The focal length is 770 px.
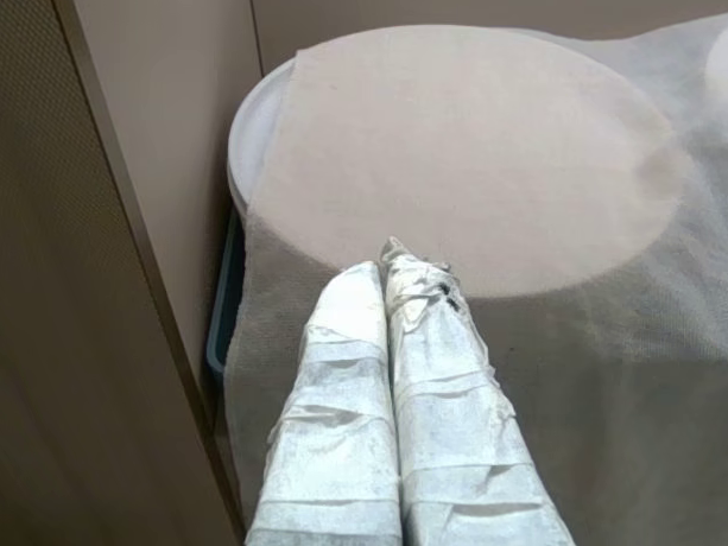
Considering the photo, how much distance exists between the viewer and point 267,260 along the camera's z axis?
36.9 cm

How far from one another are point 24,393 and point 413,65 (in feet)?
0.968

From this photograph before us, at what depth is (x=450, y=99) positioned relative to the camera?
0.452m

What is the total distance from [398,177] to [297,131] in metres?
0.068

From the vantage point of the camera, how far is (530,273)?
35.4 centimetres

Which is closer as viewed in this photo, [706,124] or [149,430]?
[149,430]

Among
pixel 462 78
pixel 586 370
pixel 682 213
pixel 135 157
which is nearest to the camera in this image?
pixel 135 157

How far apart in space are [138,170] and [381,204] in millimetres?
141

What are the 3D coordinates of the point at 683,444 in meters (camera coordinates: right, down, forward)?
(0.159, 0.086, 0.382)

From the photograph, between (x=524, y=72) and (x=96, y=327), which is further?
(x=524, y=72)

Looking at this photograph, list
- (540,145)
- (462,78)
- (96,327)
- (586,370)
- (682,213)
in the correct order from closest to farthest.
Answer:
(96,327) → (586,370) → (682,213) → (540,145) → (462,78)

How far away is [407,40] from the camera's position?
1.636 ft

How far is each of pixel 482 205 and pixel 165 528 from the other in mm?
249

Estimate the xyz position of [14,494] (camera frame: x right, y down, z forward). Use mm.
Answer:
(-189, 119, 394)

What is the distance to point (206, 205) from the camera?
1.248 feet

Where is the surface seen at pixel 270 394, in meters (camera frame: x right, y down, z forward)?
(-0.046, 0.059, 0.364)

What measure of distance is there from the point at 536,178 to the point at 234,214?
163 mm

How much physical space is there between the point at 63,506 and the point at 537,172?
0.312 meters

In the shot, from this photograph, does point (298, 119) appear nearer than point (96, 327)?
No

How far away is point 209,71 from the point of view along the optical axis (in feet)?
1.379

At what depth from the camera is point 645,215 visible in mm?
385

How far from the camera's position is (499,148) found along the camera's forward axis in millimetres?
420

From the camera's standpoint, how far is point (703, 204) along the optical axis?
39.2 centimetres
